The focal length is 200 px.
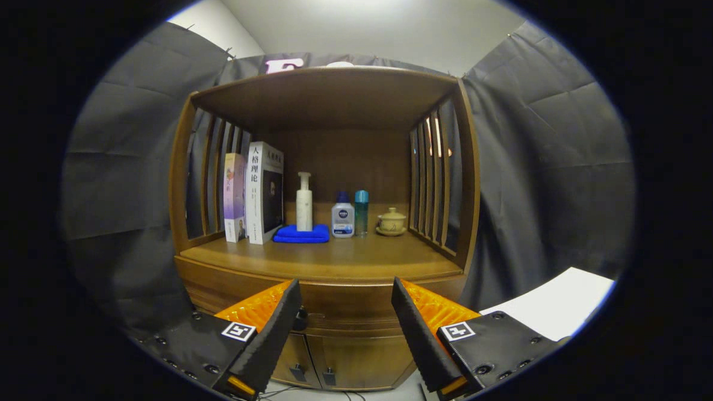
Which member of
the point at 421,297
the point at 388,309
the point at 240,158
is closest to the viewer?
the point at 421,297

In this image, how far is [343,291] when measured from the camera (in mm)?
249

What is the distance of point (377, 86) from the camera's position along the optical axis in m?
0.321

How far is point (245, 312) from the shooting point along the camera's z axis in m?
0.082

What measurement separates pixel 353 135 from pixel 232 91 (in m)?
0.398

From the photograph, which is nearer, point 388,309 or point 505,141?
point 388,309

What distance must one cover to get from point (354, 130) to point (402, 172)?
215mm

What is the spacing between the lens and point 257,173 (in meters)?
0.394

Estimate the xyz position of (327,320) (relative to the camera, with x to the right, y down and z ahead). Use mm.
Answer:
(-43, 210, 249)

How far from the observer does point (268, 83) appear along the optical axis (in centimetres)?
28.2

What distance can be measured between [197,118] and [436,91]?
1081 mm

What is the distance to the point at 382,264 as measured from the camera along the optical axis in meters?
0.321

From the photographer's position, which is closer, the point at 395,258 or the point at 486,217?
the point at 395,258

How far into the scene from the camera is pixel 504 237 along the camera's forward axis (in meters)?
0.728

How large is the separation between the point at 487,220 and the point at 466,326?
1005 millimetres

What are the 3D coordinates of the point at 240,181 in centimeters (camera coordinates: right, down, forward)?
(-27.5, -5.3, 41.1)

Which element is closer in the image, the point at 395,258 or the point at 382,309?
the point at 382,309

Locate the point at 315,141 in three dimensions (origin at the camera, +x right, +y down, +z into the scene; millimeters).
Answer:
(-130, -217, 592)

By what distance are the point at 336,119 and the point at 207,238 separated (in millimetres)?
487

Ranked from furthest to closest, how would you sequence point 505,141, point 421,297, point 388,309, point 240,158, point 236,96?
point 505,141 → point 240,158 → point 236,96 → point 388,309 → point 421,297

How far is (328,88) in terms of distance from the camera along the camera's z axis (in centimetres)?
33.1

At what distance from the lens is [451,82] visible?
0.905 ft

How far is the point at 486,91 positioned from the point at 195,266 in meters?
1.730
